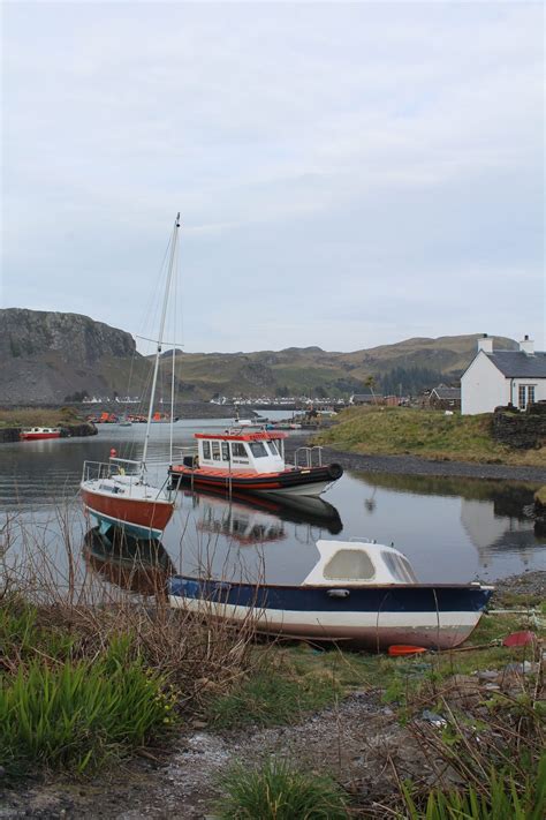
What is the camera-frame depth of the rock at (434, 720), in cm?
570.7
